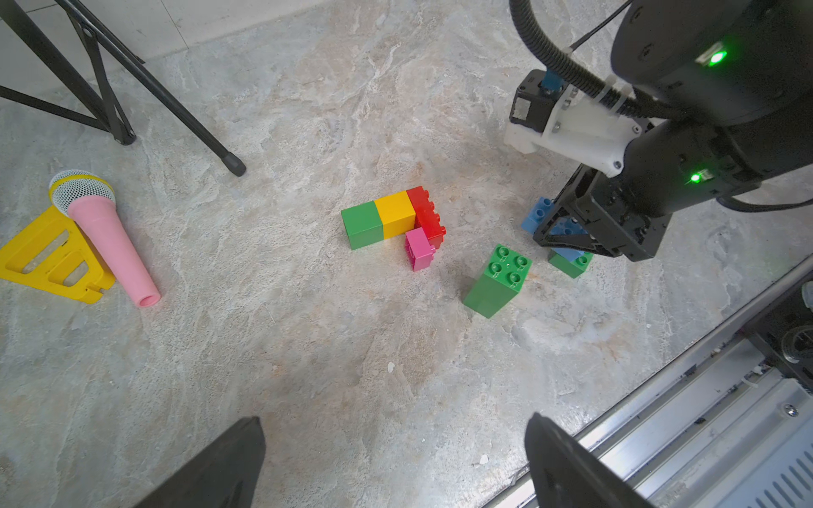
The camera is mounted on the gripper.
If I exchange the positions of the yellow brick at (396, 210) and the pink microphone at (83, 198), which way does the yellow brick at (396, 210) travel in this photo, left or right? -> Left
Suppose the pink microphone at (83, 198) stays put and the yellow brick at (396, 210) is blown toward it. Would the yellow brick at (396, 210) drift to the right in the photo? -> No
